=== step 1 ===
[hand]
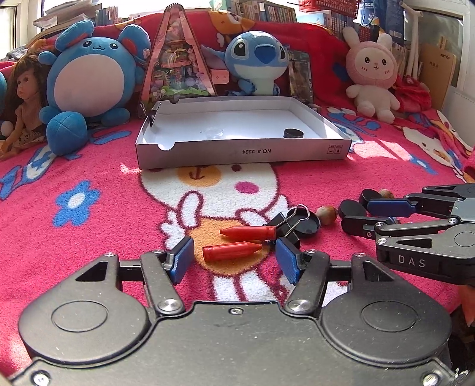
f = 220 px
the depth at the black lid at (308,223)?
19.9 centimetres

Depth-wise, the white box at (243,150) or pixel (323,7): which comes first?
The white box at (243,150)

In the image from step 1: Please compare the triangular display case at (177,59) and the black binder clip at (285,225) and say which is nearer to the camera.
The black binder clip

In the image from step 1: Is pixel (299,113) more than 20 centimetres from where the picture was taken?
Yep

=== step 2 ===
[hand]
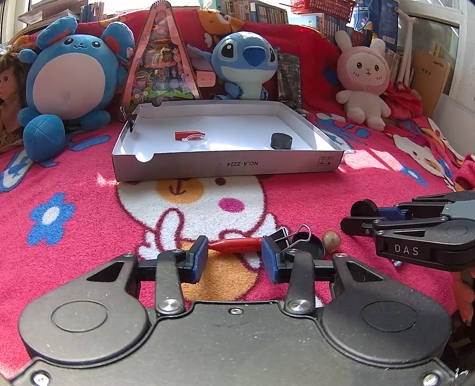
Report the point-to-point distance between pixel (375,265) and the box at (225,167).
19.5 centimetres

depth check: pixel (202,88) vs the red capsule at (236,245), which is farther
Pixel (202,88)

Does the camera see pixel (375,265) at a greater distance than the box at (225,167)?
Nope

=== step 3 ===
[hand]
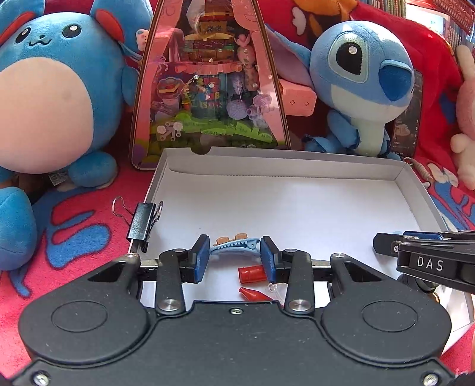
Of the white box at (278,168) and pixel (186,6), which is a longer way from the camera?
The white box at (278,168)

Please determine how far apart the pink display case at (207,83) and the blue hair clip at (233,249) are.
15.0 centimetres

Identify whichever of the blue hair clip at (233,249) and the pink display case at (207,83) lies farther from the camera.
The pink display case

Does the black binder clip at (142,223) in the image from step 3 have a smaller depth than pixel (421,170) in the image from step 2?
Yep

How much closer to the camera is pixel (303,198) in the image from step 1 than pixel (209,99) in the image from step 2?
21.2 centimetres

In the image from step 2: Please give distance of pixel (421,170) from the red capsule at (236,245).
46.3 centimetres

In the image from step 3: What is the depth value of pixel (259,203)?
21.0 centimetres

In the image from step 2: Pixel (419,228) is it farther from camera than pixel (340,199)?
Nope

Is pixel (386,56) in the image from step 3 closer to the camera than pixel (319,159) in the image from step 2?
Yep

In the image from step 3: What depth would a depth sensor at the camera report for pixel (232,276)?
15.8 centimetres

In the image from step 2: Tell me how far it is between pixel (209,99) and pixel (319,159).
28.0 centimetres

